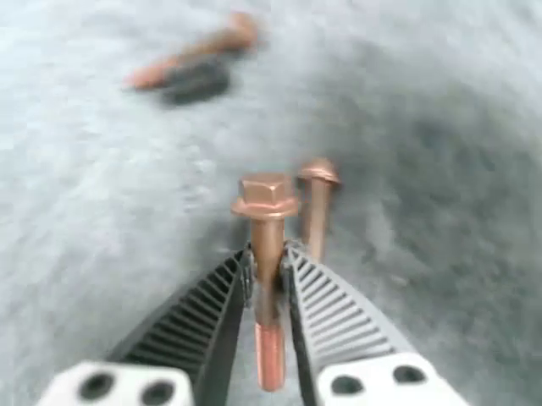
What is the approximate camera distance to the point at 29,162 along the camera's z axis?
220mm

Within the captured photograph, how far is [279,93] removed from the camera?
0.182m

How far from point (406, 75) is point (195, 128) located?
10.2cm

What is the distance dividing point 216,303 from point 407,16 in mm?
148

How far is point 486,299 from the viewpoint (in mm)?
142

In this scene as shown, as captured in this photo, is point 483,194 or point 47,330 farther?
point 47,330

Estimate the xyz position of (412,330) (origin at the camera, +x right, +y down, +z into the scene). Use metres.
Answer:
(0.054, 0.048, 0.147)

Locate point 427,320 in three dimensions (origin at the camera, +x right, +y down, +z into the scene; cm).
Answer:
(6.0, 4.4, 14.6)

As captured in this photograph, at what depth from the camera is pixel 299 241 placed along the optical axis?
0.518 ft

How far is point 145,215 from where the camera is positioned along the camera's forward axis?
0.191m

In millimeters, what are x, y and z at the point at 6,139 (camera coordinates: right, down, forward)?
(-158, -39, 229)

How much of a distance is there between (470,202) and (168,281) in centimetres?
13.5

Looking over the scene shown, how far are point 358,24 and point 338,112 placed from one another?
43 millimetres

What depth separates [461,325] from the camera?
0.142m

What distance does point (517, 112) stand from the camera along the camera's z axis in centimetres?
15.0

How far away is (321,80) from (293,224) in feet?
0.227

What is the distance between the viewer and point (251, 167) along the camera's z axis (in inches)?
7.07

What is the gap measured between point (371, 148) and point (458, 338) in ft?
0.267

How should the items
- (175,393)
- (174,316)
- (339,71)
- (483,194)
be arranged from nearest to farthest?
(175,393) → (174,316) → (483,194) → (339,71)

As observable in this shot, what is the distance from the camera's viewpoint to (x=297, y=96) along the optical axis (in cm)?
17.9

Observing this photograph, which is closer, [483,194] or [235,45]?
[483,194]

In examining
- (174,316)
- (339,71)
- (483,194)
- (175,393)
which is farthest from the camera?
(339,71)
